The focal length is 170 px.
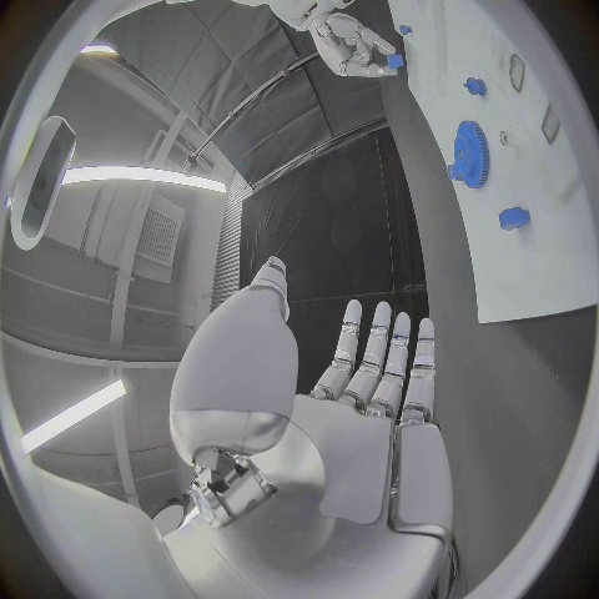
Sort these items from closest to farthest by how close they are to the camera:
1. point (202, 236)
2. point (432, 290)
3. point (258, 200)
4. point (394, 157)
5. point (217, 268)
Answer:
point (432, 290), point (394, 157), point (258, 200), point (217, 268), point (202, 236)

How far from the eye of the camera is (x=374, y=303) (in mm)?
724

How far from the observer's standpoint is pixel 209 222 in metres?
1.933

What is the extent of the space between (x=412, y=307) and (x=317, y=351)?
502 mm

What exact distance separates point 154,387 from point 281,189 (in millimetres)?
2095

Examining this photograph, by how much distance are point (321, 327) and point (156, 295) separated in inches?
77.29

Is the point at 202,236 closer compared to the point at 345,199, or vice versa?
the point at 345,199

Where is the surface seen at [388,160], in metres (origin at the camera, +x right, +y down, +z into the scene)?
(0.450, -0.581, 0.694)

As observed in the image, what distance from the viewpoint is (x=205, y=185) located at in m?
1.478

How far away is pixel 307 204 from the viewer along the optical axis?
971 millimetres

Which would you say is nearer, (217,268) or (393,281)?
(393,281)

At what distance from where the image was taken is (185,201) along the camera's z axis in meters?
1.731

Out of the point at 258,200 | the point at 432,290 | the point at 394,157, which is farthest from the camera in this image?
the point at 258,200

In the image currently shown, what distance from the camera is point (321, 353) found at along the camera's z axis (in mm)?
872

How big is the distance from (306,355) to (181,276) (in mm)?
1863

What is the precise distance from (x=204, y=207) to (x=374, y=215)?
84.47 inches

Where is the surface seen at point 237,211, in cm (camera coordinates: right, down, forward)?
(-58.7, -66.4, 142.6)

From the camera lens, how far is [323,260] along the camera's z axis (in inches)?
35.24

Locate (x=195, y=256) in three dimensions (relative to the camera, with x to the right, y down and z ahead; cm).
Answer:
(-137.8, -46.8, 193.6)

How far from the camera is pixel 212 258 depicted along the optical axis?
70.39 inches

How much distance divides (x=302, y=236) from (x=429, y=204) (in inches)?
29.58

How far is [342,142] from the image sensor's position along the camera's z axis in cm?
88.4

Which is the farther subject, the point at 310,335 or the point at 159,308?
the point at 159,308
